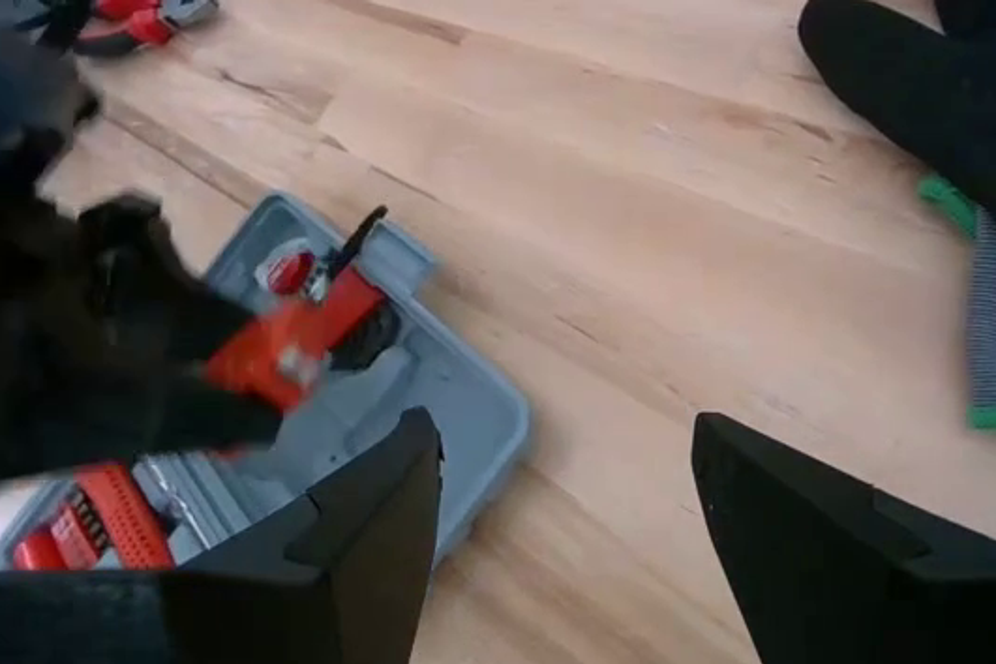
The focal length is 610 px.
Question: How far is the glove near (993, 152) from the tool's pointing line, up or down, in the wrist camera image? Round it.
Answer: Jog 4 cm up.

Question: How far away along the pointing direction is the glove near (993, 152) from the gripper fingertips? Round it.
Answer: About 10 cm along the axis.

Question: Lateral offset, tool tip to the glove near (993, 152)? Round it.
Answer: Approximately 14 cm to the right.

